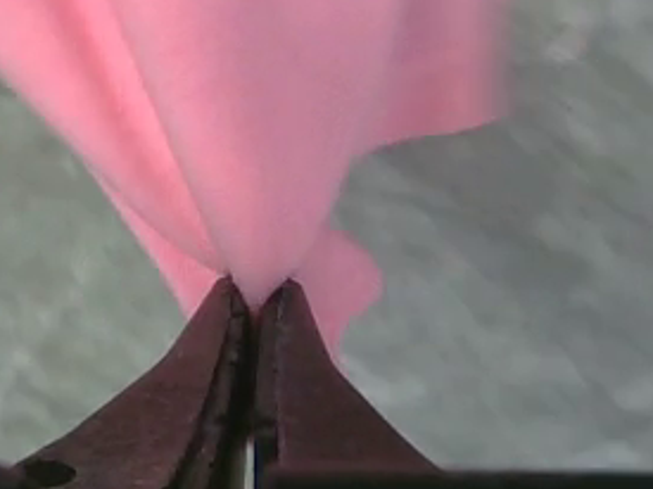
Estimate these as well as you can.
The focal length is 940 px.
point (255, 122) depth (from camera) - 16.9 cm
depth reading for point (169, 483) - 7.3 cm
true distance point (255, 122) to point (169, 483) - 10.4 cm
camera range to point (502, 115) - 23.8 cm
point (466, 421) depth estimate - 29.0 cm
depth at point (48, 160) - 22.7 cm
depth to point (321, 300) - 25.4 cm
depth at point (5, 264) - 24.0 cm
